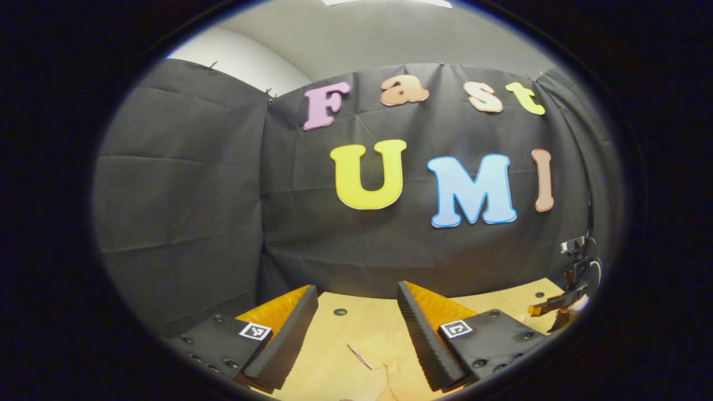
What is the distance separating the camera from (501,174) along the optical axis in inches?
24.55

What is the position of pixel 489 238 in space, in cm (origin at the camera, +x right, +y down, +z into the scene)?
(60.1, 17.4, 62.8)

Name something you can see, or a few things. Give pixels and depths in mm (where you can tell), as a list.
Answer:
- table [356,329]: 520 mm
- shirt [389,362]

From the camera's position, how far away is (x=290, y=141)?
1.065 m

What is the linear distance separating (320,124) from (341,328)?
4.042ft

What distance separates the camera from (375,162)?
857 millimetres

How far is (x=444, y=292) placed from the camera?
670mm

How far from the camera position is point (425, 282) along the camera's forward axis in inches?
27.49

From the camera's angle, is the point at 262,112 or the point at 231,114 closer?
the point at 231,114

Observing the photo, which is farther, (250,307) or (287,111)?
(287,111)

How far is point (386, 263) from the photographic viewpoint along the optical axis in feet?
2.481

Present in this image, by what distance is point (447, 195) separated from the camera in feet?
2.309

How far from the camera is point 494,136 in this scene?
2.082ft

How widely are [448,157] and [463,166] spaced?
8.4 cm

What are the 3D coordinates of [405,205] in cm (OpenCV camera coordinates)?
(21.6, 0.8, 76.5)

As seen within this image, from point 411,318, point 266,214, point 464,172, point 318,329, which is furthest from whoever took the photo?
point 266,214

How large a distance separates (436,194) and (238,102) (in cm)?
150.7

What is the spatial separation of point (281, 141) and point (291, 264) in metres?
0.923
